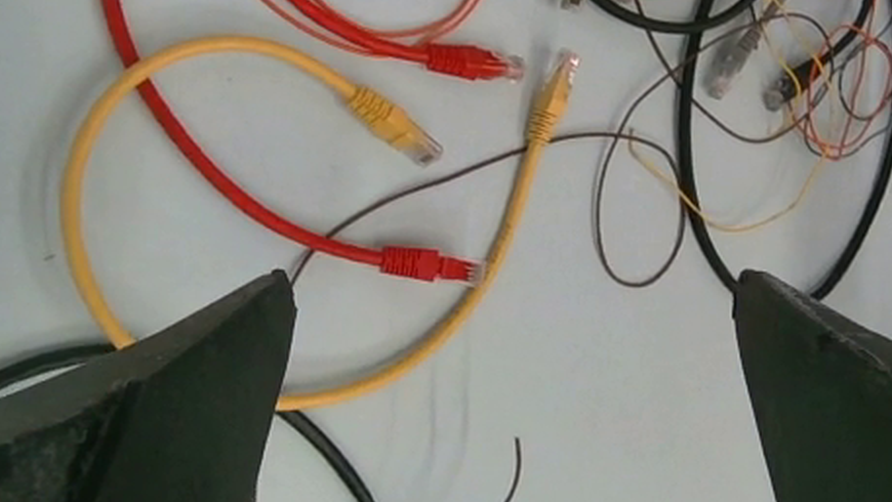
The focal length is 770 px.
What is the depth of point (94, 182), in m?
0.255
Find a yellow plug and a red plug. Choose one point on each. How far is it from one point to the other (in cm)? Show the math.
Yellow plug: pixel (389, 124), depth: about 30.1 cm
Red plug: pixel (403, 262), depth: about 30.6 cm
Difference in the image plane: about 5.5 cm
Depth difference = 30.6 - 30.1 = 0.5 cm
Straight-line distance = sqrt(difference in the image plane^2 + depth difference^2) = sqrt(5.5^2 + 0.5^2) = 5.5 cm
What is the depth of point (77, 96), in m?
0.251
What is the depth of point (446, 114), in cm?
32.8
